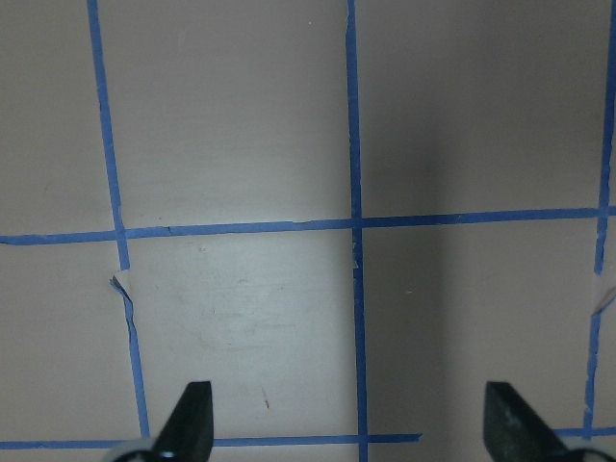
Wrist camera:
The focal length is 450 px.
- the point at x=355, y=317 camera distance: 0.464 m
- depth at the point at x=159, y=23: 0.419 m
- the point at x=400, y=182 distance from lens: 0.438 m
